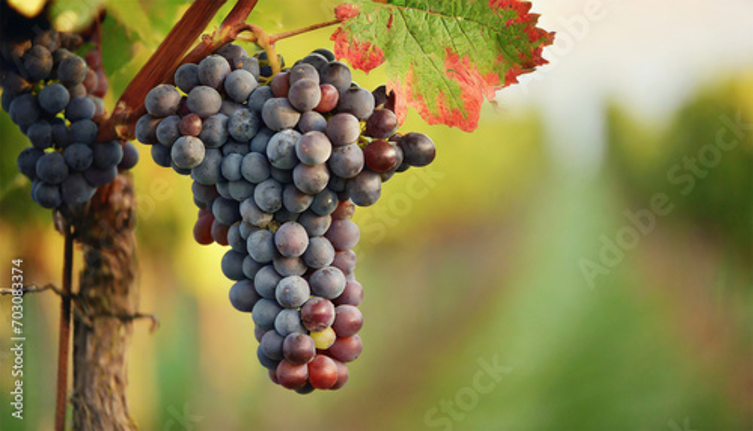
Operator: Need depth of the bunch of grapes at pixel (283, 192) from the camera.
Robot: The bunch of grapes at pixel (283, 192) sits 45.1 centimetres from the camera.
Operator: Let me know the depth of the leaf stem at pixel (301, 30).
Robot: Along the camera's viewing axis, the leaf stem at pixel (301, 30) is 46.8 centimetres out.
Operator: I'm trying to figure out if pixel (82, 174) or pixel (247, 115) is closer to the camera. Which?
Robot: Measured from the camera, the closer of pixel (82, 174) and pixel (247, 115) is pixel (247, 115).
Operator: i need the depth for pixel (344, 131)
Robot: The depth of pixel (344, 131) is 43.9 centimetres.
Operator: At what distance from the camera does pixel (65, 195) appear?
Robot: Along the camera's viewing axis, pixel (65, 195) is 55.5 centimetres out.
